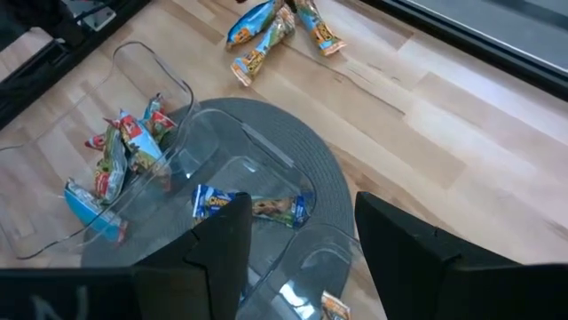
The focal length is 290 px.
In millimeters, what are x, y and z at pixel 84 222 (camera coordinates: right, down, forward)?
(-270, 89, 392)

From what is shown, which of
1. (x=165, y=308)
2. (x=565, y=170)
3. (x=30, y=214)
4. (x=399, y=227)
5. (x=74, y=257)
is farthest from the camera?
(x=30, y=214)

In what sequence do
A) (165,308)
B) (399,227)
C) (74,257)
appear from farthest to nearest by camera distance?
(74,257) → (399,227) → (165,308)

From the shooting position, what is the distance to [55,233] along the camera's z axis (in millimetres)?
417

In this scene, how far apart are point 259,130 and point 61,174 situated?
0.326m

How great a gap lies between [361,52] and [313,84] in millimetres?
88

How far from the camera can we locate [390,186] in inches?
13.86

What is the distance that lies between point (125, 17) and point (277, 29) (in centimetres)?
32.3

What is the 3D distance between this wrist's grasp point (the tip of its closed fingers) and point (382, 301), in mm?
39

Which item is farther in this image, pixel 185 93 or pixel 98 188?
pixel 185 93

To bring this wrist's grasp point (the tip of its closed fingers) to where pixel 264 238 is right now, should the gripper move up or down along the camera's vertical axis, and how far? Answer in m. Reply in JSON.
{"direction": "down", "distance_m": 0.079}

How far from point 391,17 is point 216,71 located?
0.936ft

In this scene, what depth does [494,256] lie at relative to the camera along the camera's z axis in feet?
0.209

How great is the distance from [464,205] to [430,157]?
6.6 cm

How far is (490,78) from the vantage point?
37.6 cm

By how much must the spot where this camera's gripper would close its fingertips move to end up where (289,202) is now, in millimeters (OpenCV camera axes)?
(-1, 35, 244)

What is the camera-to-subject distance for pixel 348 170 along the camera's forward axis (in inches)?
14.52

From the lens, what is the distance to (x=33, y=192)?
45.1 centimetres

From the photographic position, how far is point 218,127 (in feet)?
1.407

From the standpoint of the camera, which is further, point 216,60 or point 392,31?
point 216,60

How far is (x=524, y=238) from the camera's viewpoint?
30.5cm

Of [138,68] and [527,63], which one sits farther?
[138,68]

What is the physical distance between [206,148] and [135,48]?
268mm

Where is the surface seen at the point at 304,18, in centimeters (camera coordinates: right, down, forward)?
(3.5, -21.7, 45.1)

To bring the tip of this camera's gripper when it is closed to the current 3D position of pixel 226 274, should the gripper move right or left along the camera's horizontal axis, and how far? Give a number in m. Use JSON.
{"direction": "left", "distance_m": 0.024}

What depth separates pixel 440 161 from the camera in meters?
0.351

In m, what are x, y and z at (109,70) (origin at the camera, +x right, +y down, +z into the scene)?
(-0.311, -0.157, 0.518)
